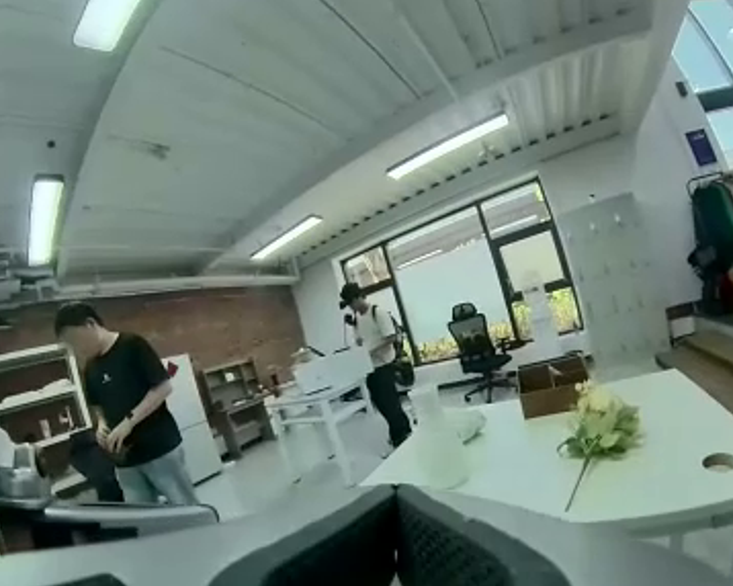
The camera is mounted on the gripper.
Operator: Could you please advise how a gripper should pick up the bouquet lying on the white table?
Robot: Gently, by the stem
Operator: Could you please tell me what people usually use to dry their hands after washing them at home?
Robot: A hand towel
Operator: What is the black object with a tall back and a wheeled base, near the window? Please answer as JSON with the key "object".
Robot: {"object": "office chair"}
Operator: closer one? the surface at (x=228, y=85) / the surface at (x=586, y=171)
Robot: The surface at (x=228, y=85).
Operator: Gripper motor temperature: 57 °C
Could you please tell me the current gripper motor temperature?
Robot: The gripper motor temperature is 57 °C.
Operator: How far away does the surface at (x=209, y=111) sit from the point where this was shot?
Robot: 6.3ft.
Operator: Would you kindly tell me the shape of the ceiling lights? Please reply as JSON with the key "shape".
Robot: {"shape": "long rectangle"}
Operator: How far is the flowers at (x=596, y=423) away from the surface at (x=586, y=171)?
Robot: 13.1ft.
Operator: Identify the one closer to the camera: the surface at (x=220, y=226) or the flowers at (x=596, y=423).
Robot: The flowers at (x=596, y=423).
